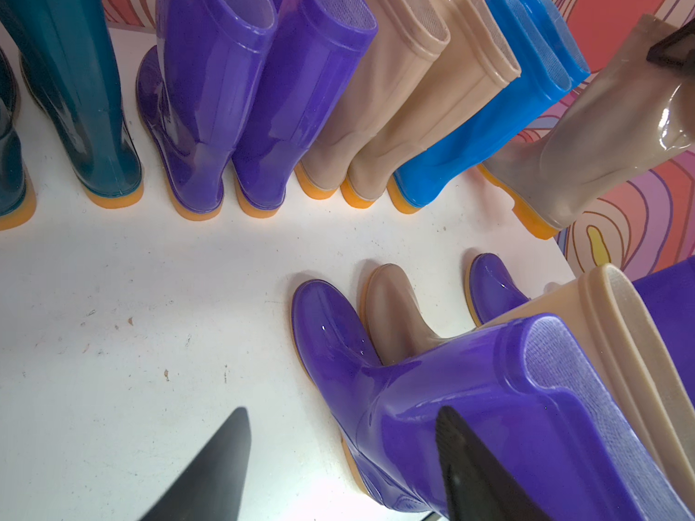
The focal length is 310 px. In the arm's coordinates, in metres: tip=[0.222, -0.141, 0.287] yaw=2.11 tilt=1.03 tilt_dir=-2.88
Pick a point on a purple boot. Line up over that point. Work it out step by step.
Purple boot: pixel (217, 16)
Where the gripper would land: (229, 428)
Offset right in the image: about -0.068 m
Offset up in the image: about 0.182 m
Image right, in the arm's axes = (cos(yaw), sin(yaw)) = (cos(2.11), sin(2.11)) = (-0.513, 0.858)
Image up, in the arm's axes = (-sin(yaw), cos(yaw)) = (-0.858, -0.513)
Move = offset right * image right + offset up * image up = -0.068 * (-0.513, 0.858) + 0.182 * (-0.858, -0.513) = (-0.121, -0.152) m
Target = tip + move = (0.222, -0.141) + (-0.121, -0.152) = (0.101, -0.293) m
Distance to move = sqrt((-0.121)^2 + (-0.152)^2) = 0.194 m
Lined up already (within 0.02 m)? 0.194 >= 0.02, so no
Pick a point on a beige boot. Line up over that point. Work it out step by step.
Beige boot: pixel (410, 41)
Where the gripper would land: (229, 428)
Offset right in the image: about 0.068 m
Offset up in the image: about 0.264 m
Image right, in the arm's axes = (cos(yaw), sin(yaw)) = (cos(2.11), sin(2.11)) = (-0.513, 0.858)
Image up, in the arm's axes = (-sin(yaw), cos(yaw)) = (-0.858, -0.513)
Move = offset right * image right + offset up * image up = 0.068 * (-0.513, 0.858) + 0.264 * (-0.858, -0.513) = (-0.261, -0.077) m
Target = tip + move = (0.222, -0.141) + (-0.261, -0.077) = (-0.039, -0.218) m
Distance to move = sqrt((-0.261)^2 + (-0.077)^2) = 0.272 m
Lined up already (within 0.02 m)? 0.272 >= 0.02, so no
